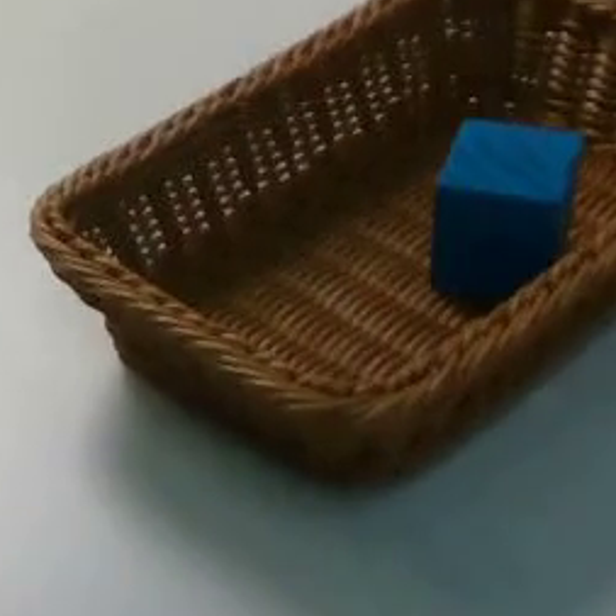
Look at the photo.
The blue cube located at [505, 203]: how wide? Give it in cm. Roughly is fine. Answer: 5 centimeters or so.
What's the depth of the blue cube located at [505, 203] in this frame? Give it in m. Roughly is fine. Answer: 0.58 meters, roughly.
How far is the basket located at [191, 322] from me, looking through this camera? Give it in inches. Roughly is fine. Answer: 21 inches from the camera.
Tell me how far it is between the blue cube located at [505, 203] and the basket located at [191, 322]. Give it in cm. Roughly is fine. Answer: Somewhere around 14 centimeters.
